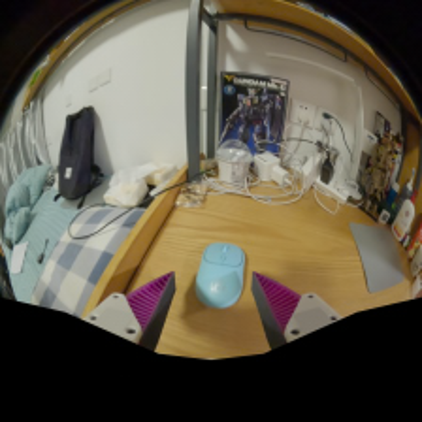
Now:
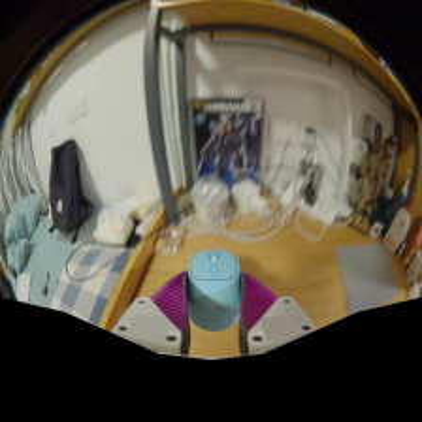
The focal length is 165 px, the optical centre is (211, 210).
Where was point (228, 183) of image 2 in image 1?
[252, 151]
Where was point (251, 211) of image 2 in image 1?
[272, 179]
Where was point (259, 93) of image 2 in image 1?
[282, 76]
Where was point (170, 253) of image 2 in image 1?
[191, 207]
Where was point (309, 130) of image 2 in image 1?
[326, 116]
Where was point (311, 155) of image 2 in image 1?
[327, 138]
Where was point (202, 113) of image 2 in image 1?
[232, 85]
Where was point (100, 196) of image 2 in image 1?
[113, 164]
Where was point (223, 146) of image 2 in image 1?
[249, 115]
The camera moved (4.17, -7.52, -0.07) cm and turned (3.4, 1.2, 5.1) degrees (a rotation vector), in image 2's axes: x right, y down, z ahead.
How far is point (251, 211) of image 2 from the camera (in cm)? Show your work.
Same point in image 1: (272, 179)
Lens distortion: small
With the camera's turn undone = (272, 179) rotated by (-3.4, -1.2, -5.1) degrees = (265, 184)
Parallax in y = 184 - 211 = -27 px
Pixels from centre = 184 - 210 = -26 px
Depth = (focal length · move down - pixels from centre · move ahead) / parallax = (165 · (-7.52) - (-26) · (-0.07)) / (-27) = (-1240.8 - 1.82) / (-27) = -1242.62 / (-27) = 46.0 cm
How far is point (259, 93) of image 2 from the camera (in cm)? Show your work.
Same point in image 1: (282, 76)
Lens distortion: too large to triangulate
Estimated depth ≈ 37.4 cm
